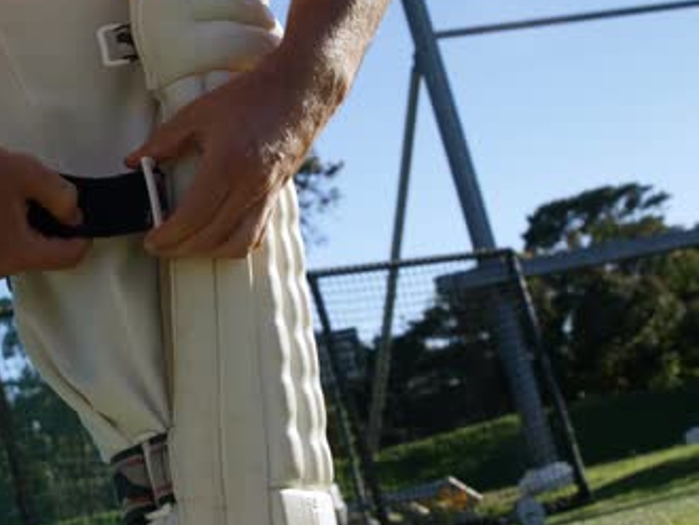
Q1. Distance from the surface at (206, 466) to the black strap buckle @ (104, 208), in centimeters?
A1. Straight line: 17.7 centimeters.

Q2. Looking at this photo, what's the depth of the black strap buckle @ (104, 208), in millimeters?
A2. Roughly 1218 millimeters from the viewpoint.

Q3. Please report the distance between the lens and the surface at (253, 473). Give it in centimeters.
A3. Around 115.0 centimeters.

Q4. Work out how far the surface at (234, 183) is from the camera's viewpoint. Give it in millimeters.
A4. About 1157 millimeters.

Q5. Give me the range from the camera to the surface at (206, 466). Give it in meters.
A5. Maybe 1.157 meters.

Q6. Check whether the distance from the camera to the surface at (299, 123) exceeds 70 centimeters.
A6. yes

